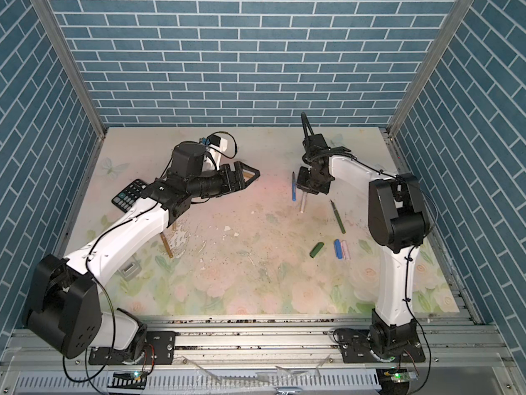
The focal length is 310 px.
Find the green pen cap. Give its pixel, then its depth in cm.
(320, 245), 92.3 cm
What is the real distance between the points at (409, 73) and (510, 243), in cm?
60.2
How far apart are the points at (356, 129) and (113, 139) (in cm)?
98.3
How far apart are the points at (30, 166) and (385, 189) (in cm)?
89.1
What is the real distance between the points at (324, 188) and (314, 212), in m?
0.099
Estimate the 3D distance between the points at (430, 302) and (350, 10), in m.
0.852
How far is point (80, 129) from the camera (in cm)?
112.7
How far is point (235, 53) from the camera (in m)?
1.013
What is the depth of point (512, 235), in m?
0.734
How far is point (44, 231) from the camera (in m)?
0.908
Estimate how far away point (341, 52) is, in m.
1.011
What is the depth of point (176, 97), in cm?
114.5
